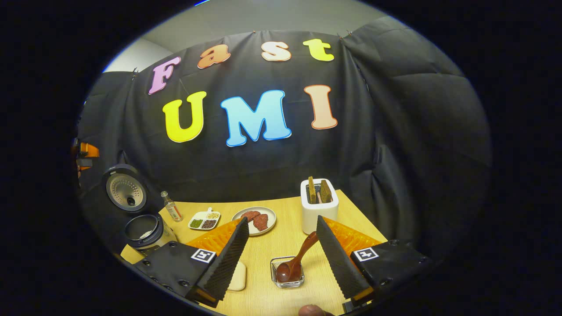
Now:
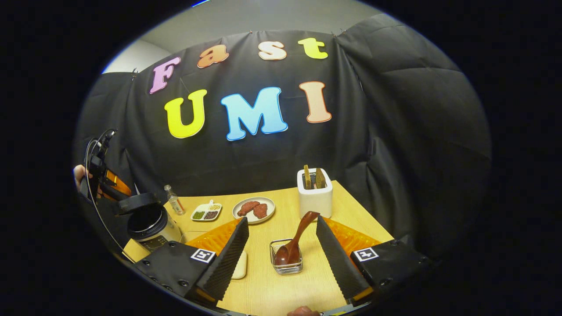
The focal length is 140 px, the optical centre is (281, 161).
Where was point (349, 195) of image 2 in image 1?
[354, 207]
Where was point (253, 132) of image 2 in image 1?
[255, 138]
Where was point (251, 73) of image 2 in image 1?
[254, 74]
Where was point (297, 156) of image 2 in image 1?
[301, 164]
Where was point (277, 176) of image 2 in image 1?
[278, 185]
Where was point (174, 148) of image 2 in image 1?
[172, 152]
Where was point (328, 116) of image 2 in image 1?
[334, 122]
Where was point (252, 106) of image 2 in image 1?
[253, 110]
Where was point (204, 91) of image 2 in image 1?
[204, 93]
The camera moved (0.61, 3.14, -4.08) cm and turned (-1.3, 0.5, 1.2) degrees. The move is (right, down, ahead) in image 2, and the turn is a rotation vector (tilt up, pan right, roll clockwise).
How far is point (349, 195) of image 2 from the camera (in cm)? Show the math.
Same point in image 1: (354, 207)
Lens distortion: too large to triangulate
Estimated depth ≈ 60.0 cm
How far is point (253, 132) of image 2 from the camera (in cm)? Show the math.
Same point in image 1: (255, 138)
Lens distortion: small
Corrected for the turn = (255, 138) rotated by (1.3, -0.5, -1.2) degrees = (253, 135)
Parallax in y = 135 − 132 = 3 px, too small to triangulate
Estimated depth ≈ 76.7 cm
